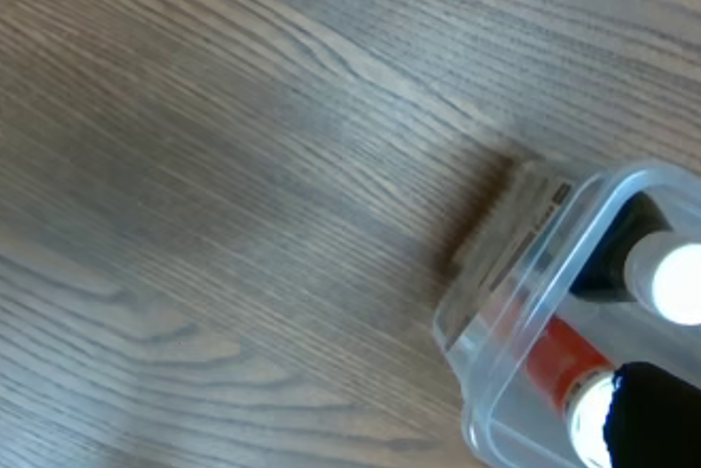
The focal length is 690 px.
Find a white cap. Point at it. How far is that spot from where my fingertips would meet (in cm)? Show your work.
Where the fingertips would meet: pixel (270, 387), depth ≈ 9.5 cm
White cap: pixel (678, 271), depth ≈ 23.8 cm
Forward = object depth - fingertip depth = 23.8 - 9.5 = 14.3 cm
Right of the fingertips ≈ 14.0 cm
Down from the fingertips ≈ 1.1 cm
Distance = √(forward² + right² + down²) = √(14.3² + 14.0² + 1.1²) = 20.0 cm
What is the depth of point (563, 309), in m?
0.36
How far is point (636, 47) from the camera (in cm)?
34.5
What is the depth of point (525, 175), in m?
0.35
